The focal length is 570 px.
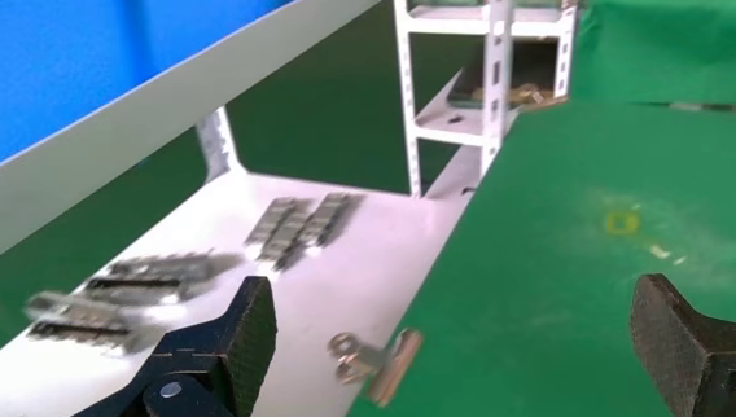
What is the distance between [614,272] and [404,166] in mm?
1724

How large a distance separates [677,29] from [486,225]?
91.4cm

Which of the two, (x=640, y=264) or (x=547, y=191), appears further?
(x=547, y=191)

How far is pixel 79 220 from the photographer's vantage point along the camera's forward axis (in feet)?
7.42

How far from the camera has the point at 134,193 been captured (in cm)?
238.8

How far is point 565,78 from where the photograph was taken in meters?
1.40

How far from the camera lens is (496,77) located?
0.68 meters

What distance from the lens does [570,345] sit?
419 millimetres

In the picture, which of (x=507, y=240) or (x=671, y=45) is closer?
(x=507, y=240)

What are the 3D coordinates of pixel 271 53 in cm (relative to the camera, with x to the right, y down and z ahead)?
(-4.5, -7.3, 27.9)

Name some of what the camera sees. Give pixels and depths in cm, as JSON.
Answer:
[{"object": "silver binder clip", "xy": [377, 364], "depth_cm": 42.3}, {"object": "white sheet", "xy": [299, 311], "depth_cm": 64.2}, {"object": "green table", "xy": [702, 262], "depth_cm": 47.9}]

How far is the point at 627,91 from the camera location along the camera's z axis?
4.178 ft

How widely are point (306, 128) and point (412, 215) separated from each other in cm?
182.9

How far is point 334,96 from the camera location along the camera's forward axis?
110.04 inches

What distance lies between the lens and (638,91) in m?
1.27

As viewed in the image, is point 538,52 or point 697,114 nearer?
point 697,114

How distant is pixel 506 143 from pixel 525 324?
1.002 feet

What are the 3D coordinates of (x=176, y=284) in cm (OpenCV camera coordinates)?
(-22.7, 9.2, 68.9)
